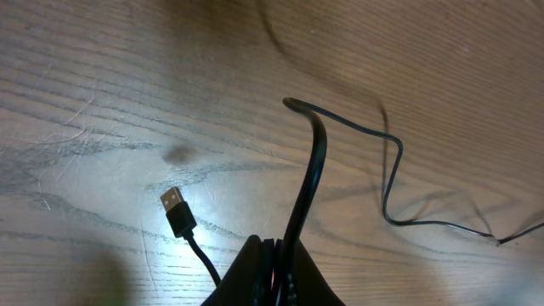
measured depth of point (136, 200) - 19.2 centimeters.
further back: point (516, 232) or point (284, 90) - Point (516, 232).
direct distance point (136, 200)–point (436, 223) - 30.0 centimeters.
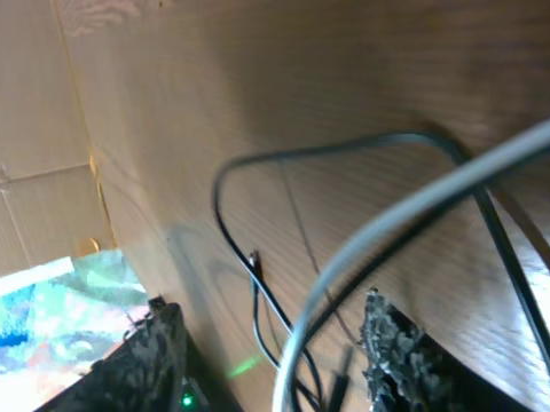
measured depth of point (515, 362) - 11.5 centimeters.
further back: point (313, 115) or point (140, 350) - Point (313, 115).
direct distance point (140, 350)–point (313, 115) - 12.0 centimeters.
